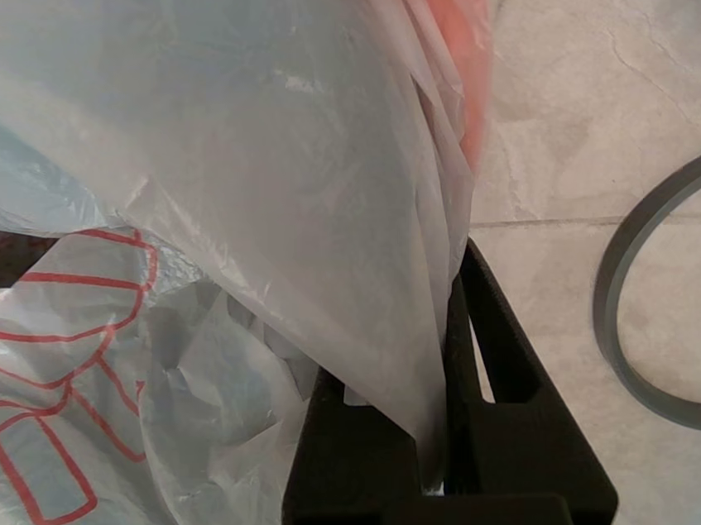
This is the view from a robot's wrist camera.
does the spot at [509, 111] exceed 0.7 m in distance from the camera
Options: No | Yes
No
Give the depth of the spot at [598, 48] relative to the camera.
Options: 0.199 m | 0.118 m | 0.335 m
0.335 m
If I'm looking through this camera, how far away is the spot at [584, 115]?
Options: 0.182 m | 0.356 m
0.356 m
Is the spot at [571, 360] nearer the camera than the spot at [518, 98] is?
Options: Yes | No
No
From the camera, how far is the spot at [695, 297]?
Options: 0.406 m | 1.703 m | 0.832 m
0.406 m
